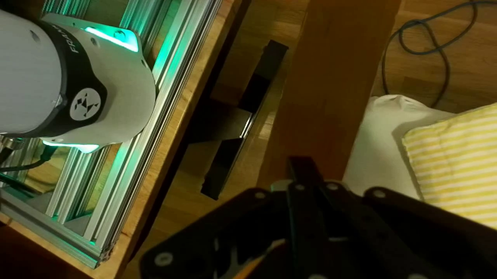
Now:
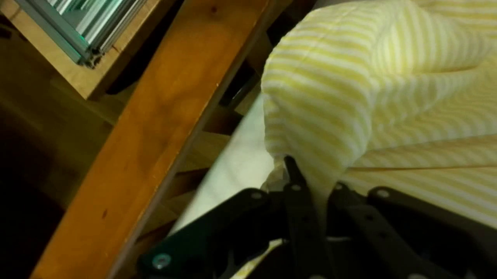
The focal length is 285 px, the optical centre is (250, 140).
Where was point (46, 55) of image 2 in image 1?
[56, 253]
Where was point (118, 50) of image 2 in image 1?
[128, 235]
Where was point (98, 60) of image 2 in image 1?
[112, 250]
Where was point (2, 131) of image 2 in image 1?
[5, 251]
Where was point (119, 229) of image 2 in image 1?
out of view
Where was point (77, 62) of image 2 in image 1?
[95, 266]
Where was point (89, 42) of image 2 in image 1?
[101, 246]
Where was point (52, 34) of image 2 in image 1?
[60, 244]
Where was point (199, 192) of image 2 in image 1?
out of view
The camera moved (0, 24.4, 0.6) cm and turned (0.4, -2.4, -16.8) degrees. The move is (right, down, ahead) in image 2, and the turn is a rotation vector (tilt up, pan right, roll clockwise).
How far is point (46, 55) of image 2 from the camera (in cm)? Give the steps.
In image 1: (56, 253)
Lens distortion: small
Corrected for the turn = (56, 253) rotated by (-0.4, 2.4, 16.8) degrees = (49, 194)
Parallax in y = 194 - 55 = 139 px
Pixels from centre = 194 - 140 = 54 px
Depth = (focal length * move down - pixels from centre * move ahead) / parallax = (285 * 24.4 - 54 * 0.6) / 139 = (6954 - 32.4) / 139 = 6921.6 / 139 = 49.8 cm
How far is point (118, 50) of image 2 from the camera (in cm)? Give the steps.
In image 1: (128, 235)
Lens distortion: small
Corrected for the turn = (128, 235) rotated by (-0.4, 2.4, 16.8) degrees = (120, 198)
Parallax in y = 198 - 50 = 148 px
Pixels from centre = 198 - 140 = 58 px
Depth = (focal length * move down - pixels from centre * move ahead) / parallax = (285 * 24.4 - 58 * 0.6) / 148 = (6954 - 34.8) / 148 = 6919.2 / 148 = 46.8 cm
